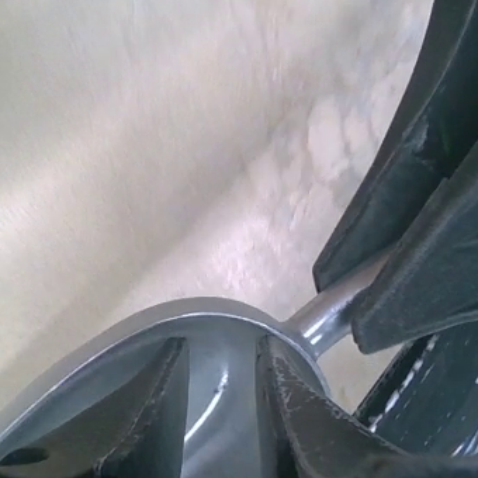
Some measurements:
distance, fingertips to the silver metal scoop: 3.2 centimetres
